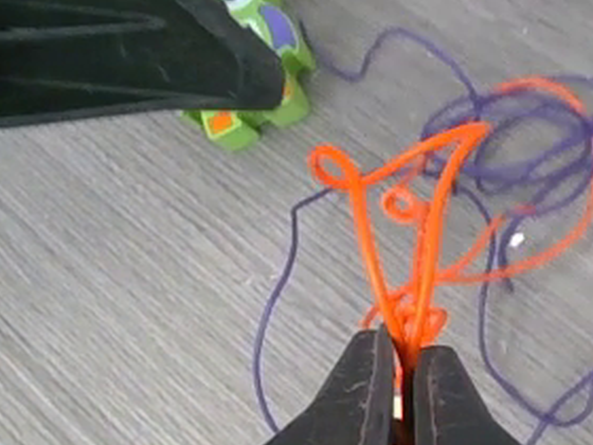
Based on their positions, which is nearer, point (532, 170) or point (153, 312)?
point (532, 170)

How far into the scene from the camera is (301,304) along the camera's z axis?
1.118 feet

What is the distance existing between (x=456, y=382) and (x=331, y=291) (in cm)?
21.9

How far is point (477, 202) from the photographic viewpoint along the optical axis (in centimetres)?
32.3

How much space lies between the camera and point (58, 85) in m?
0.229

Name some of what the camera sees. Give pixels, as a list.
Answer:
- cables (562, 151)

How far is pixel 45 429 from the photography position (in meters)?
0.370

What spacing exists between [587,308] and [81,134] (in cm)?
21.6

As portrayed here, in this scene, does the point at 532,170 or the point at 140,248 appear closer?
the point at 532,170

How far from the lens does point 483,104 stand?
33.0 centimetres

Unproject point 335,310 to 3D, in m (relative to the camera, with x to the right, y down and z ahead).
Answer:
(0.015, 0.032, 0.335)

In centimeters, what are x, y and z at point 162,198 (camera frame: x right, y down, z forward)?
(-5.1, -0.9, 37.1)

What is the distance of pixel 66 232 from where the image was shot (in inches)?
15.14

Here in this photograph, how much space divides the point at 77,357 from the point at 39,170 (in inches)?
3.17

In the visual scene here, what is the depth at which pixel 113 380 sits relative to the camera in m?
0.363

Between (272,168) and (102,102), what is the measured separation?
0.431ft

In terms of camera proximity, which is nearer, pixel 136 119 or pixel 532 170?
pixel 532 170

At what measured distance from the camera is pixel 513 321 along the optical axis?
0.310 meters
